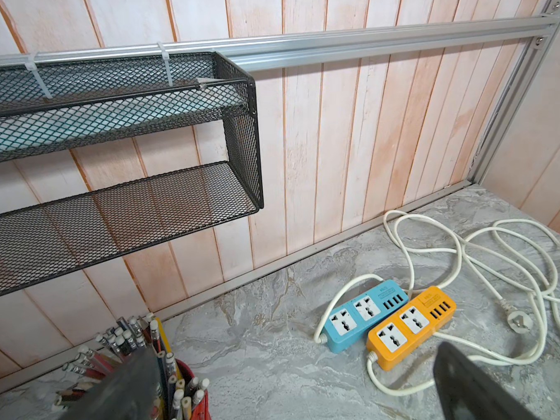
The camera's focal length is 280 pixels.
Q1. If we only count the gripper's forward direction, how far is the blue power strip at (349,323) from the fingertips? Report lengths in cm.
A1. Approx. 25.0 cm.

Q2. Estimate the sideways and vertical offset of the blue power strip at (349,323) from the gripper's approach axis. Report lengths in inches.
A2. Right: 3.3 in, down: 10.9 in.

